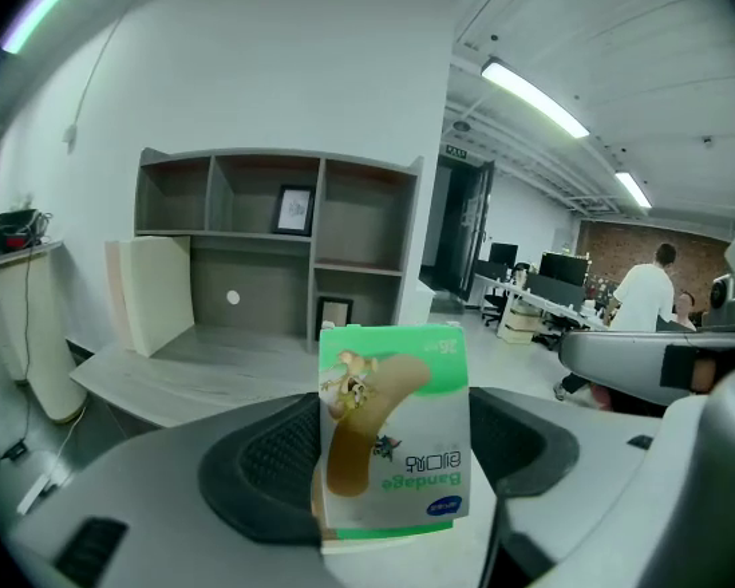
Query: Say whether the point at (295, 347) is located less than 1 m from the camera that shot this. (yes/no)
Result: yes
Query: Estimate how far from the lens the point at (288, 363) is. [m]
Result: 0.548
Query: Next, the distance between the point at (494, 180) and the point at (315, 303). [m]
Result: 3.914
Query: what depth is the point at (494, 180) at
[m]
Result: 2.919
